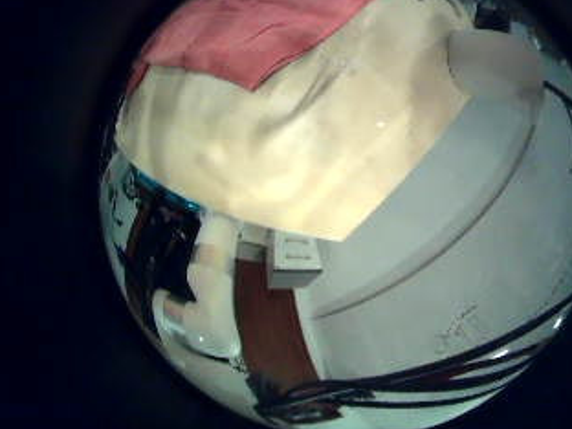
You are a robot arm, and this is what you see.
- the point at x=349, y=110 vs the point at x=286, y=235 nearer: The point at x=349, y=110.
- d(the point at x=286, y=235, the point at x=349, y=110): 116 cm.
- the point at x=263, y=241 / the point at x=233, y=195 distance: 156 cm.
